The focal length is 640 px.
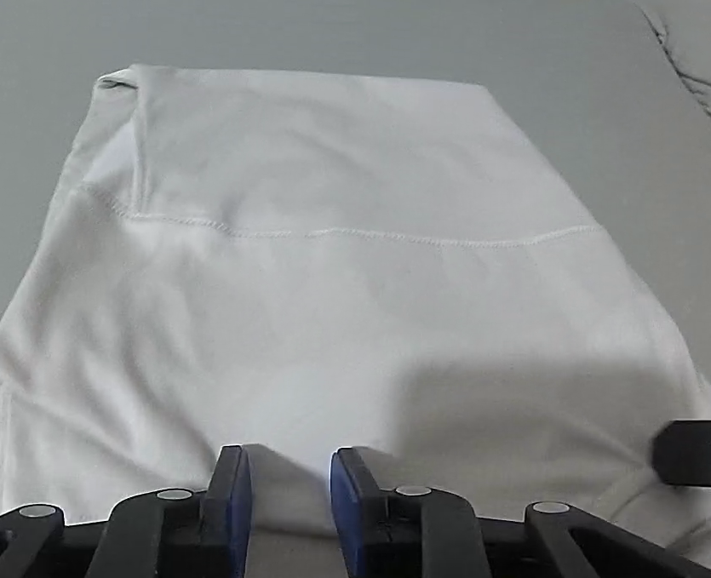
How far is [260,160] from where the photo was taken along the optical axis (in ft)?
0.913

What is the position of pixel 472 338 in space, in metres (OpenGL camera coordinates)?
(0.041, -0.017, -0.216)

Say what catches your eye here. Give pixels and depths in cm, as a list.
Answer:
- white garment [308, 262]: 23.2 cm

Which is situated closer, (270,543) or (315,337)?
(270,543)

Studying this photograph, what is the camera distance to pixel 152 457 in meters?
0.159

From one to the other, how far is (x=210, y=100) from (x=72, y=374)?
0.190m

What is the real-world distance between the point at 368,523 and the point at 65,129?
0.267 metres

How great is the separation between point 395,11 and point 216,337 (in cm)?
33.9

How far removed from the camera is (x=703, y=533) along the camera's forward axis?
0.562 ft

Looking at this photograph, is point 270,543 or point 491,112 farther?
point 491,112

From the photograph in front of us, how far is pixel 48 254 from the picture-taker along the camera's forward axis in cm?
19.9

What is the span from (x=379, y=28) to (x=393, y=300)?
26.3cm

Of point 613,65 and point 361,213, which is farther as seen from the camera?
point 613,65

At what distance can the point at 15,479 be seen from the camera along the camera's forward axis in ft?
0.501

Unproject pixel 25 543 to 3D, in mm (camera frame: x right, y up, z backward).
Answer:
(-46, -36, -75)

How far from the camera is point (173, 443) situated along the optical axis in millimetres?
163

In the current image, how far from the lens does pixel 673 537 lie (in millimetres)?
168

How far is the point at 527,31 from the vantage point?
1.495 feet
